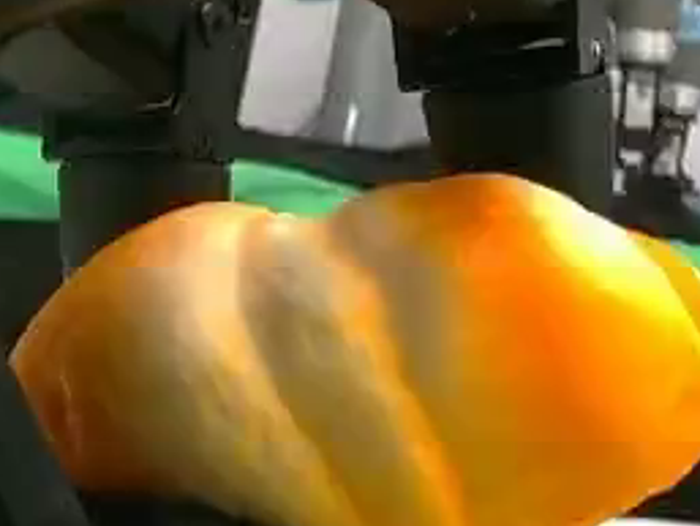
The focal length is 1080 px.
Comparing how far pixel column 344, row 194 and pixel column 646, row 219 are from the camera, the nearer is pixel column 344, row 194.
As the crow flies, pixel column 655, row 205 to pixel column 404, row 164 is 336 mm.
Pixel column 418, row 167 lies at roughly 1073 mm from the camera.
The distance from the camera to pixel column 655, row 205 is 1215 mm.
